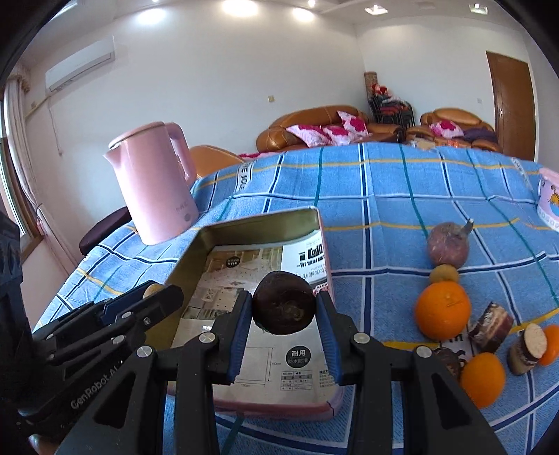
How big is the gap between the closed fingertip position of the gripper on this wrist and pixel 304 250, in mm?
117

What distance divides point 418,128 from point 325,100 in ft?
4.893

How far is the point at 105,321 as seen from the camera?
0.108 meters

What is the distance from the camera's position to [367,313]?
6.29 inches

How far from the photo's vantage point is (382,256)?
0.680 feet

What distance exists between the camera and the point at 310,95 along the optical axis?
8.493 feet

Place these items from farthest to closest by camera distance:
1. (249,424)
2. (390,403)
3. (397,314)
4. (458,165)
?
1. (458,165)
2. (397,314)
3. (249,424)
4. (390,403)

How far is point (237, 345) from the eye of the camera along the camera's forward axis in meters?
0.080

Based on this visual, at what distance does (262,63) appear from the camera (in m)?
2.031

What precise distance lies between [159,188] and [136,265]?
0.139m

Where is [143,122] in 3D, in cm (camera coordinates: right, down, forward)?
(-139.5, -119.9, 159.1)

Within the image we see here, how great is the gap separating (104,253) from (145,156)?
0.727 ft

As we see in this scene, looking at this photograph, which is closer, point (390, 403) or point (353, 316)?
point (390, 403)

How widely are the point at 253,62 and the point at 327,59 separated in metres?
1.426

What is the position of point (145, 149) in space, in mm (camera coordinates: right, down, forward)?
(-230, -154, 286)

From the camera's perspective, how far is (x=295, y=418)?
0.098 metres

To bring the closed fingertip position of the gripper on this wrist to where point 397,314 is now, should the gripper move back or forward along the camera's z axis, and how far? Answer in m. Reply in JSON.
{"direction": "forward", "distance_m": 0.020}

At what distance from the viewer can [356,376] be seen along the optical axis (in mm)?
63

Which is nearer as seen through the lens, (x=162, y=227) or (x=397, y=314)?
(x=397, y=314)

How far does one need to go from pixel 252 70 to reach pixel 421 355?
9.596 feet

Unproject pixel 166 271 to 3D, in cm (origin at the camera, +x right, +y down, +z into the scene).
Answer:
(-16.1, 4.3, 26.7)

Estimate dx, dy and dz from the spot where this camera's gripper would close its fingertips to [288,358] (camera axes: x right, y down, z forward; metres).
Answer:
(0.004, 0.052, 0.016)

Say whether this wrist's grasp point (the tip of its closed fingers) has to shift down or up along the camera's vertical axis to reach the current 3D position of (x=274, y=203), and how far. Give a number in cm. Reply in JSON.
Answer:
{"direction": "up", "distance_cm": 9.7}

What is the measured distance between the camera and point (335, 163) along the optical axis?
36.2 centimetres

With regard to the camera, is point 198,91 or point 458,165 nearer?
point 458,165

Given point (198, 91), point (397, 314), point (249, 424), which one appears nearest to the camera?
point (249, 424)

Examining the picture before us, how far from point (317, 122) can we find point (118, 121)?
235.4 centimetres
